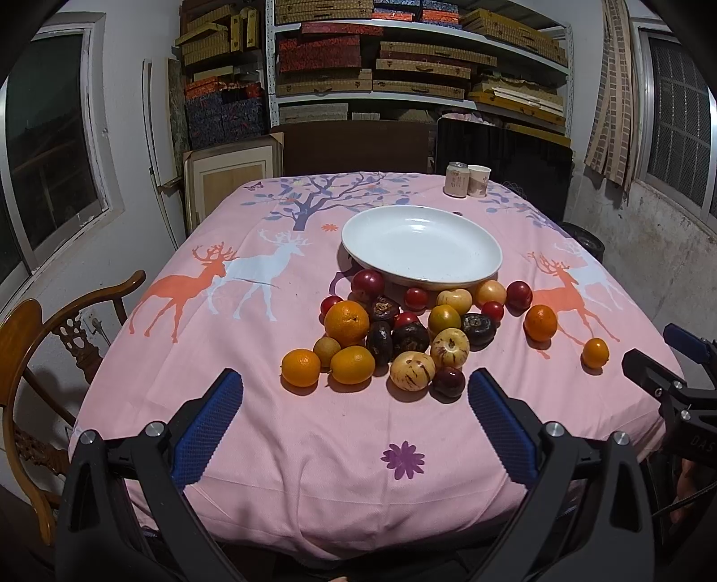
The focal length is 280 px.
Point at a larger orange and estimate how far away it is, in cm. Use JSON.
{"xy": [347, 320], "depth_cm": 27.2}
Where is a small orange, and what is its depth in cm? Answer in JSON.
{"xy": [541, 322], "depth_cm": 26.9}
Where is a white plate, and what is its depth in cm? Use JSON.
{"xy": [431, 249], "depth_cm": 43.8}
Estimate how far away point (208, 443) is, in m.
0.073
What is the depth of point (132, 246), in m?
1.068
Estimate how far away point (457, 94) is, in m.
1.179
